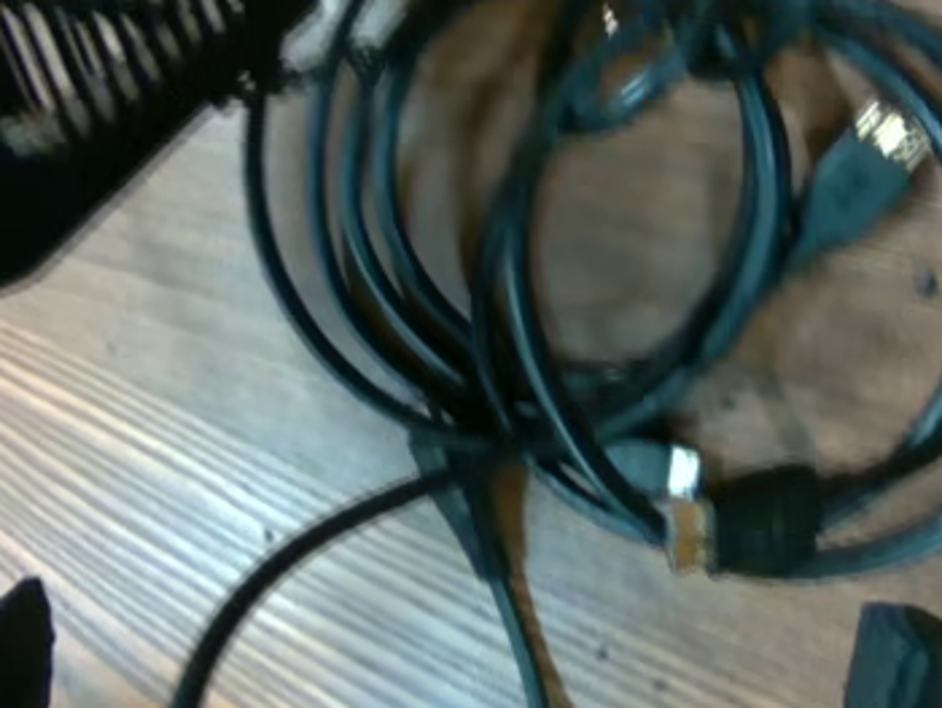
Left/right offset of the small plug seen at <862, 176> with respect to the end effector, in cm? 7.8 cm to the right
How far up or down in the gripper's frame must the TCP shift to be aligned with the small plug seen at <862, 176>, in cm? 2.6 cm up
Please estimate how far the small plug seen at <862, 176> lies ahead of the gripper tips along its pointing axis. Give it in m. About 0.096 m
